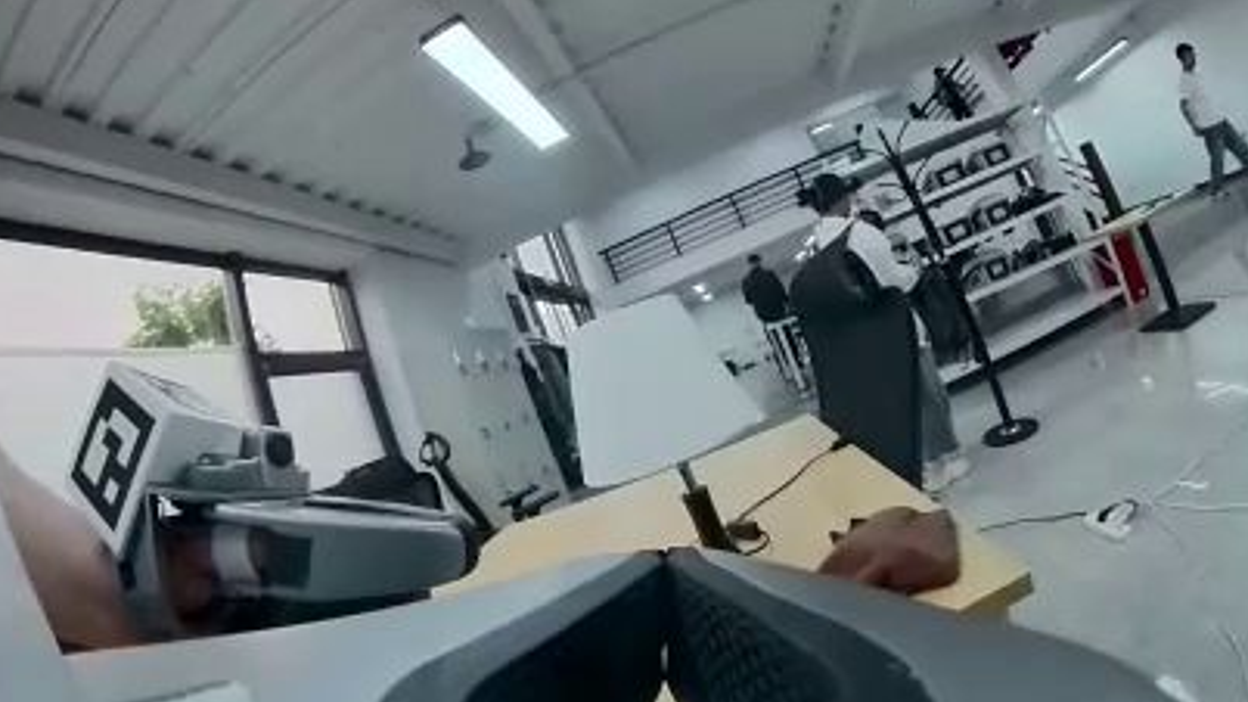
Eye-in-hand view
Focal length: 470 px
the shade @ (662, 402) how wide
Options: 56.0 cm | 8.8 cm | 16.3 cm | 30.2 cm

16.3 cm

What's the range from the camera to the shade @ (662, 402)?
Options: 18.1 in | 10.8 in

18.1 in

